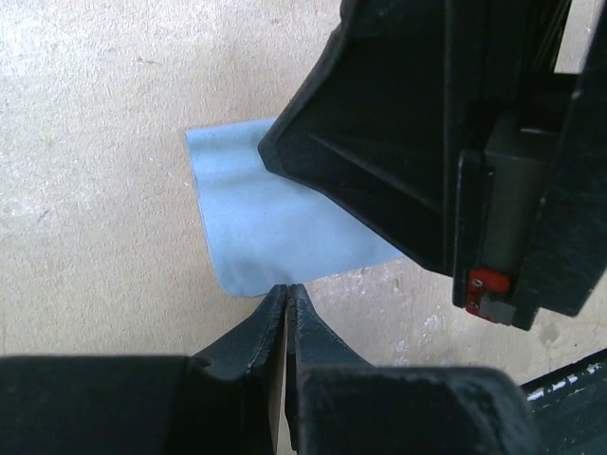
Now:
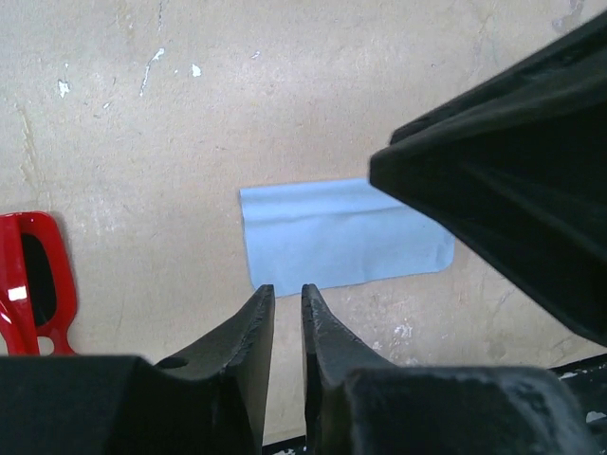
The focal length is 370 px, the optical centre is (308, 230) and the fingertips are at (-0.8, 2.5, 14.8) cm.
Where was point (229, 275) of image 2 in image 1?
[187, 265]
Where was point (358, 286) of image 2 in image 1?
[373, 269]
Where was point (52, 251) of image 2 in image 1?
out of view
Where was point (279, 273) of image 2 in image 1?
[259, 259]
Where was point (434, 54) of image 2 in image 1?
out of view
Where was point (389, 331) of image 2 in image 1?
[417, 324]
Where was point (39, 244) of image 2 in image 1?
out of view
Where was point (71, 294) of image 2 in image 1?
out of view
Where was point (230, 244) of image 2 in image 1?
[179, 219]
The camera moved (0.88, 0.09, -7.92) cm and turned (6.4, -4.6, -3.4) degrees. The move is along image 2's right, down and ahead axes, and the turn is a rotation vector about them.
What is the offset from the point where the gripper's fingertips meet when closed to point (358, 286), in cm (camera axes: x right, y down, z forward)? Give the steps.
Match in image 1: (373, 269)
Lens distortion: small
Without the rotation = (373, 269) rotated by (-6.4, 4.6, 3.4) degrees = (402, 317)
Disparity in x = 402 - 358 = 44 px
Pixels from centre = 402 - 308 = 94 px
Depth = (focal length * move right - pixels from centre * move ahead) / disparity = (370 * 0.88 - 94 * (-7.92)) / 44 = (325.6 - (-744.48)) / 44 = 1070.08 / 44 = 24.3 cm
Right of the camera = (x - centre x) * depth / focal length = (358 - 308) * 24.3 / 370 = 3.3 cm
Down from the camera = (y - centre y) * depth / focal length = (286 - 230) * 24.3 / 370 = 3.7 cm
From the fingertips = (right, down, depth) - fingertips = (3.3, 3.7, 24.3) - (-0.8, 2.5, 14.8) = (4.1, 1.2, 9.5) cm
Between the fingers? no
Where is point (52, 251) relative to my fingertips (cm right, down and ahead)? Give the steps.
Match in image 1: out of view, so can't triangulate
Estimated depth ~ 19.5 cm
Right of the camera ~ -13.7 cm
Down from the camera ~ 1.1 cm
From the fingertips = (right, down, depth) - fingertips = (-13.7, 1.1, 19.5) - (-0.8, 2.5, 14.8) = (-12.9, -1.4, 4.7) cm
Between the fingers? no
